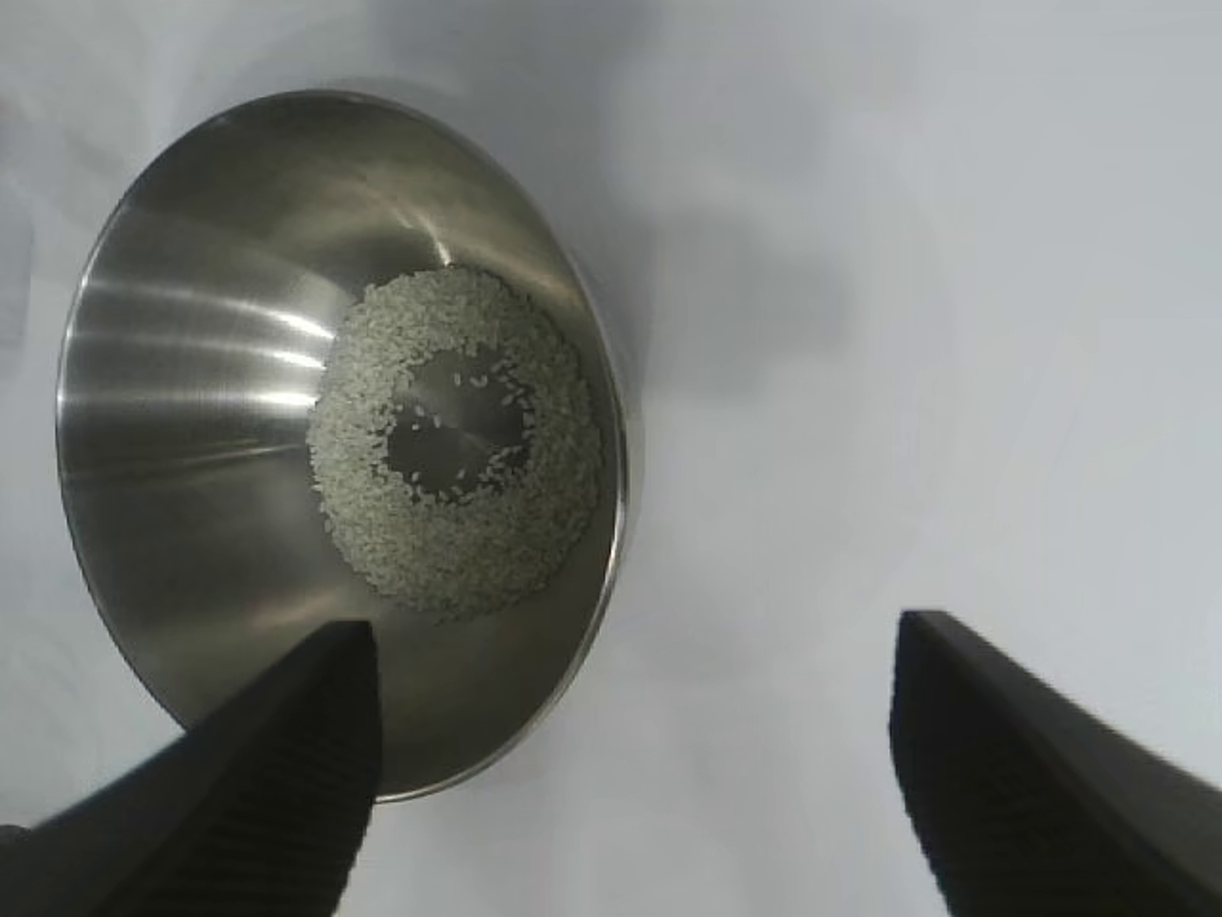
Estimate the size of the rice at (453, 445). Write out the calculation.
Real size ~ 13.2 cm
Edges: (414, 275), (492, 612)
Size in pixels = sqrt((492 - 414)**2 + (612 - 275)**2) = 346 px
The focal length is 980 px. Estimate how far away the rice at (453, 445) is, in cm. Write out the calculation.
Depth = focal length * real size / size in pixels = 980 * 13.2 / 346 = 37.4 cm
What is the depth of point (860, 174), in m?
0.327
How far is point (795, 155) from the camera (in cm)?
33.4
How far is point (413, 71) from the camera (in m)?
0.382
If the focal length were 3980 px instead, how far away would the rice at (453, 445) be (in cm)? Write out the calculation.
Depth = focal length * real size / size in pixels = 3980 * 13.2 / 346 = 151.8 cm
